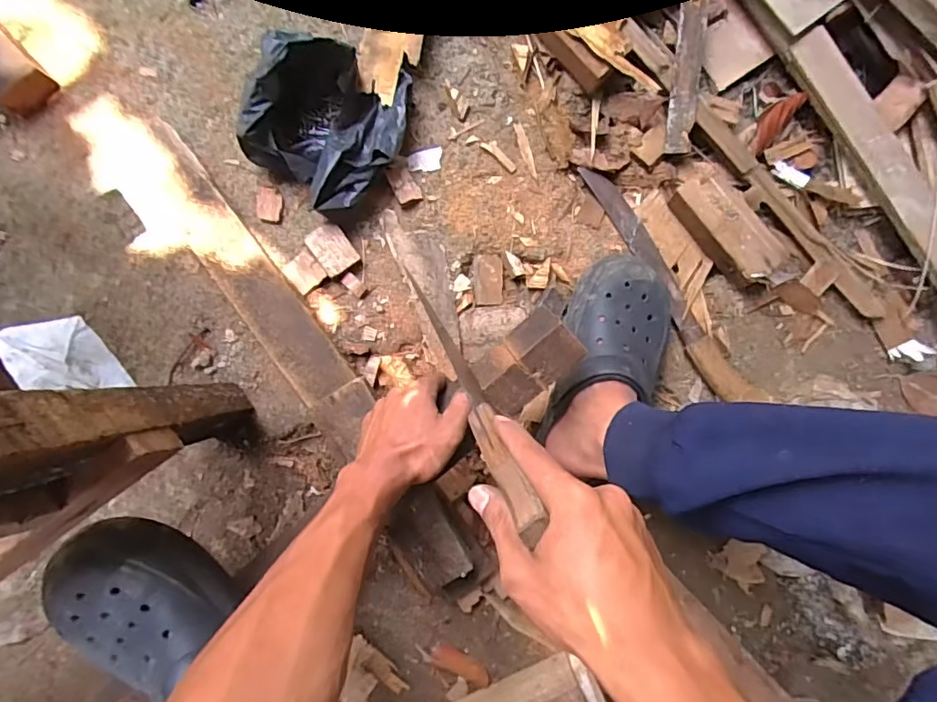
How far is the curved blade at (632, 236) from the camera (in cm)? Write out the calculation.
Edges: (588, 168), (685, 317)
Actual span ≈ 21.7 cm
Apparent span = √((685 − 588)² + (317 − 168)²) = 178 px
Focal length ≈ 540 px
Depth = focal length × actual span ÷ apparent span = 540 × 21.7 ÷ 178 = 65.8 cm
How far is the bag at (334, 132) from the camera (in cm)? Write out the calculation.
Edges: (349, 44), (301, 184)
Actual span ≈ 16.3 cm
Apparent span = √((349 − 301)² + (184 − 44)²) = 148 px
Depth = focal length × actual span ÷ apparent span = 540 × 16.3 ÷ 148 = 59.5 cm
